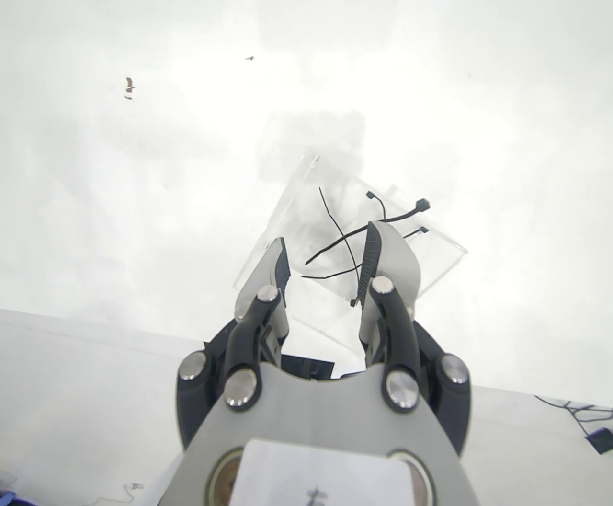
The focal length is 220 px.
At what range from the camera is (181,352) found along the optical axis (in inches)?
49.86

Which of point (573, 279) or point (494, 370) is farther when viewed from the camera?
point (494, 370)

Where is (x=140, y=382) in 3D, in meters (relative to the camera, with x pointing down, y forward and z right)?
(0.973, 1.422, -1.231)

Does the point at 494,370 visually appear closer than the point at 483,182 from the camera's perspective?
No

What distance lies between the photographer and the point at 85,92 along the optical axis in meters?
0.132

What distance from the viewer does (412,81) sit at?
0.380ft

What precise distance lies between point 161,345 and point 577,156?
1.736 m

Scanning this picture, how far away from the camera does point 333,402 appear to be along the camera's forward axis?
0.056 meters

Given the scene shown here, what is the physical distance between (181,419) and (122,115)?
173mm

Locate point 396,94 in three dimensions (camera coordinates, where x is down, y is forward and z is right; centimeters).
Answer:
(-7.9, 11.9, 4.0)

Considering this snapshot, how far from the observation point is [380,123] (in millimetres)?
126

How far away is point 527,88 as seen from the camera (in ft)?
0.370

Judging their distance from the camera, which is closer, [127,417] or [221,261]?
[221,261]

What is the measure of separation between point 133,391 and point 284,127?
7.158ft

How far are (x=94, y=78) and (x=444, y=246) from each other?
0.250 meters

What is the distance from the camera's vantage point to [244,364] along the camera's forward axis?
62mm

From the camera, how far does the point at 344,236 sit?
159 mm
